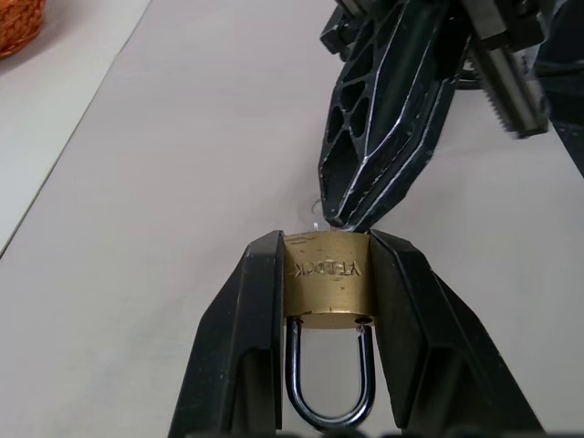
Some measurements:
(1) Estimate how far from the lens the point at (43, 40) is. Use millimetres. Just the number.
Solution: 411
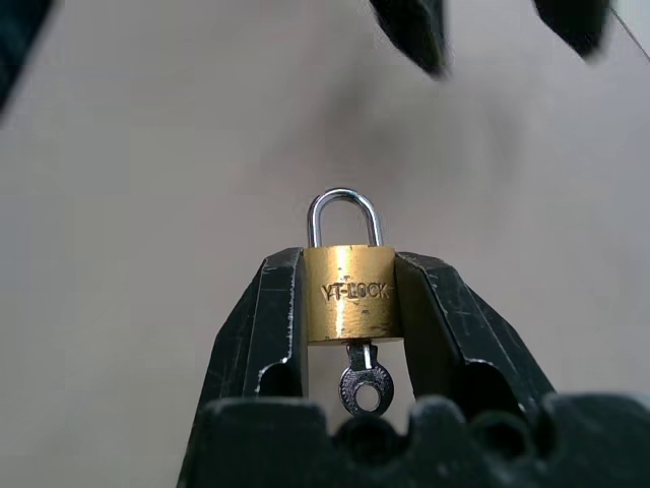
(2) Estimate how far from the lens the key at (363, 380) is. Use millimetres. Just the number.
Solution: 92
